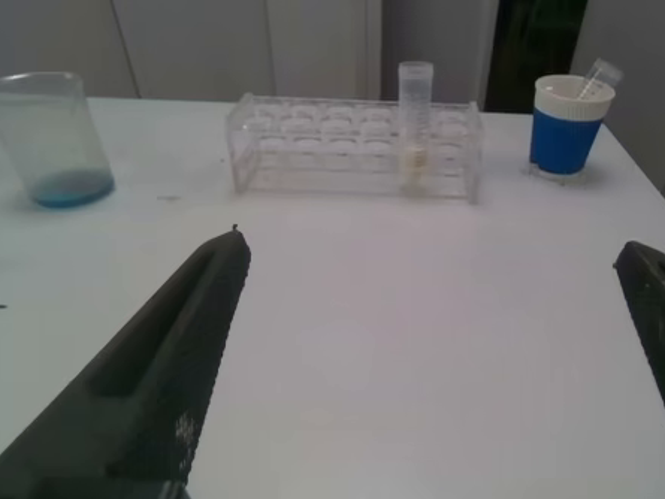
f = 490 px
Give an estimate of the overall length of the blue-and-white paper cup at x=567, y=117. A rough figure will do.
10 cm
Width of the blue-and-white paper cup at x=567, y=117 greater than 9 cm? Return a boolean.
false
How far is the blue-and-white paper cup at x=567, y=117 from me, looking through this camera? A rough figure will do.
47 cm
